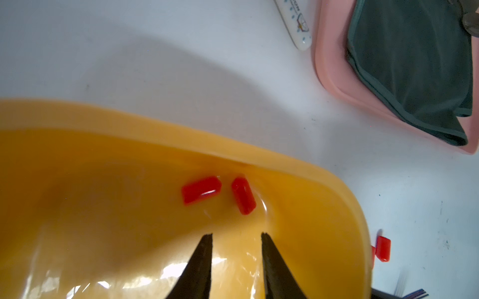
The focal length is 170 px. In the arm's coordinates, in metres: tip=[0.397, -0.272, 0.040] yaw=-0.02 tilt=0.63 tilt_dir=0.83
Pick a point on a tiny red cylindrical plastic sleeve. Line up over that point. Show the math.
Tiny red cylindrical plastic sleeve: at (240, 186)
Spot straight below the gripper: (222, 223)
Offset right in the image: about 0.010 m
Offset up in the image: about 0.025 m
Image right, in the arm's axes = (cos(yaw), sin(yaw)) = (cos(-0.02), sin(-0.02)) = (1.000, -0.020)
Image up, in the arm's axes = (-sin(yaw), cos(yaw)) = (0.020, 1.000)
Move = offset right * image right + offset up * image up = 0.010 * (1.000, -0.020) + 0.025 * (0.020, 1.000) = (0.011, 0.025) m
Target = tip + move = (0.397, -0.272) + (0.011, 0.025) = (0.408, -0.247) m
Distance to move = sqrt(0.011^2 + 0.025^2) = 0.027 m
Lined up before moving (within 0.02 m)? 0.027 >= 0.02, so no
